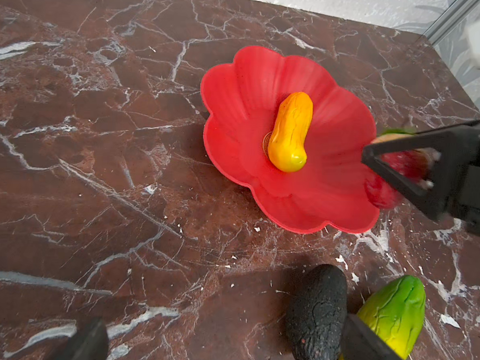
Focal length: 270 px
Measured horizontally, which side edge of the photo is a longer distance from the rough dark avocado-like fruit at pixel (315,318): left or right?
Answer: left
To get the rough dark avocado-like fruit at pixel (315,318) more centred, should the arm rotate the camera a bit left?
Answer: no
